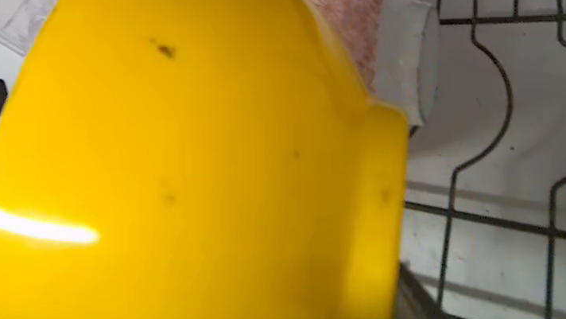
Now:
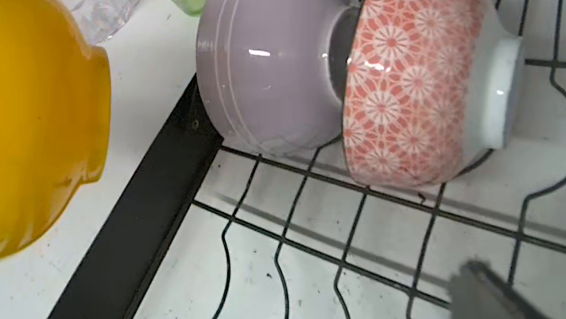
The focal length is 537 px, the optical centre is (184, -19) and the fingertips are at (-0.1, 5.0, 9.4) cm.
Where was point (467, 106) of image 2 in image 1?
[378, 90]
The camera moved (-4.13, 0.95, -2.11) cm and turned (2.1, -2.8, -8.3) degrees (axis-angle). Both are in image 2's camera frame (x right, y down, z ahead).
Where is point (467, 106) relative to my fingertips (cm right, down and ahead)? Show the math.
Match in image 1: (378, 90)
Lens distortion: small
Without the rotation = (378, 90) rotated by (-2.1, 2.8, 8.3) degrees = (390, 142)
Parallax in x = 390 - 467 = -77 px
Pixels from centre = 390 - 184 = 206 px
Depth = (focal length * move right - pixels from centre * move ahead) / parallax = (537 * (-4.13) - 206 * (-2.11)) / (-77) = (-2217.81 - (-434.66)) / (-77) = -1783.15 / (-77) = 23.2 cm
Right of the camera ~ 12.3 cm
Down from the camera ~ 5.1 cm
Offset = (right, down, depth) - fingertips = (12.3, 5.1, 23.2) - (-0.1, 5.0, 9.4) = (12.4, 0.1, 13.8) cm
Is that point where the fingertips would close? no
